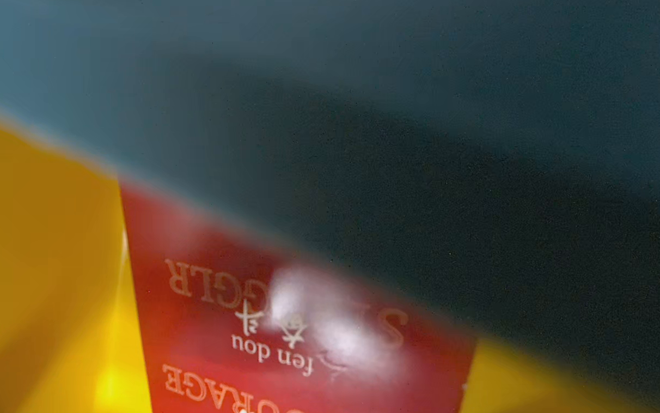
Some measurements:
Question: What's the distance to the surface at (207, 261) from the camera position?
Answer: approx. 4 in

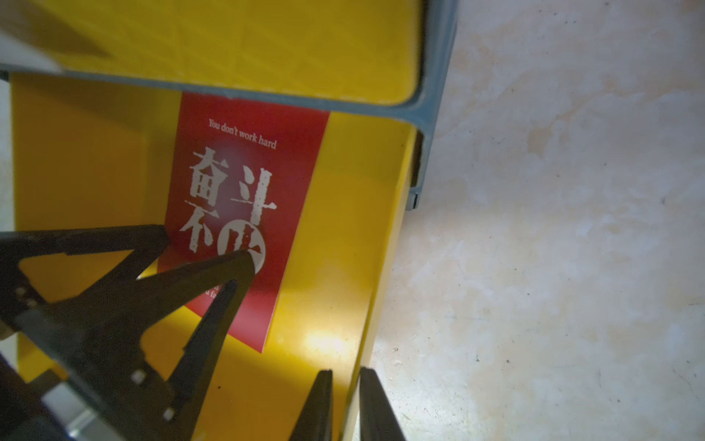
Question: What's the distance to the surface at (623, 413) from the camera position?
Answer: approx. 7 in

